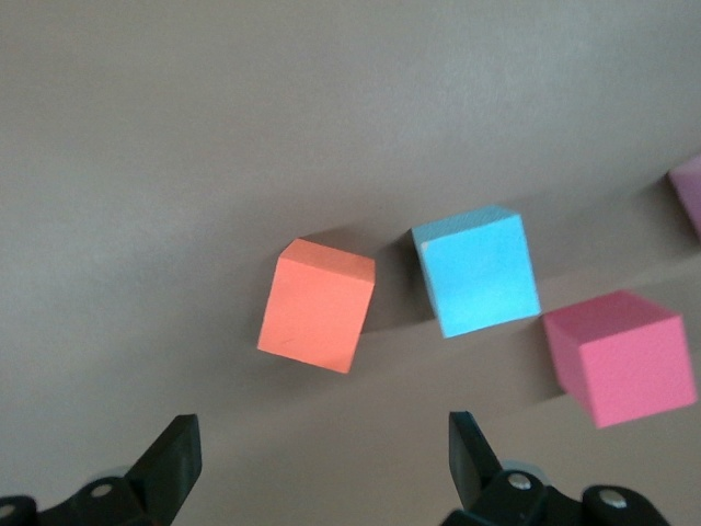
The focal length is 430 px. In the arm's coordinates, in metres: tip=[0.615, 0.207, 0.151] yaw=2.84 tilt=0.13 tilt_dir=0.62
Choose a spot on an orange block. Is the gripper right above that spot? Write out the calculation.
Orange block: pixel (319, 306)
Where the gripper would land: (345, 329)
Offset right in the image ≈ -0.016 m
Offset up in the image ≈ 0.014 m
Image right, in the arm's axes = (cos(yaw), sin(yaw)) = (cos(2.84), sin(2.84)) = (-0.955, 0.297)
Image up, in the arm's axes = (-sin(yaw), cos(yaw)) = (-0.297, -0.955)
Move = offset right · image right + offset up · image up = -0.016 · (-0.955, 0.297) + 0.014 · (-0.297, -0.955) = (0.011, -0.018) m
New position = tip + move = (0.615, 0.207) + (0.011, -0.018) = (0.626, 0.189) m
Length of the move = √(0.011² + (-0.018)²) = 0.021 m
Lined up (within 0.02 m)? 0.021 ≥ 0.02, so no
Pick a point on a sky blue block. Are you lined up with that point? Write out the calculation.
Sky blue block: pixel (479, 271)
Where the gripper would land: (345, 329)
Offset right in the image ≈ 0.078 m
Offset up in the image ≈ 0.035 m
Image right, in the arm's axes = (cos(yaw), sin(yaw)) = (cos(2.84), sin(2.84)) = (-0.955, 0.297)
Image up, in the arm's axes = (-sin(yaw), cos(yaw)) = (-0.297, -0.955)
Move = offset right · image right + offset up · image up = 0.078 · (-0.955, 0.297) + 0.035 · (-0.297, -0.955) = (-0.085, -0.010) m
New position = tip + move = (0.615, 0.207) + (-0.085, -0.010) = (0.530, 0.197) m
Length of the move = √((-0.085)² + (-0.010)²) = 0.086 m
Lined up (within 0.02 m)? 0.086 ≥ 0.02, so no
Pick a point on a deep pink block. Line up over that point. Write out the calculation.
Deep pink block: pixel (621, 355)
Where the gripper would land: (345, 329)
Offset right in the image ≈ 0.166 m
Offset up in the image ≈ -0.018 m
Image right, in the arm's axes = (cos(yaw), sin(yaw)) = (cos(2.84), sin(2.84)) = (-0.955, 0.297)
Image up, in the arm's axes = (-sin(yaw), cos(yaw)) = (-0.297, -0.955)
Move = offset right · image right + offset up · image up = 0.166 · (-0.955, 0.297) + (-0.018) · (-0.297, -0.955) = (-0.153, 0.066) m
New position = tip + move = (0.615, 0.207) + (-0.153, 0.066) = (0.462, 0.273) m
Length of the move = √((-0.153)² + 0.066²) = 0.167 m
Lined up to begin with (within 0.02 m)? 0.167 ≥ 0.02, so no
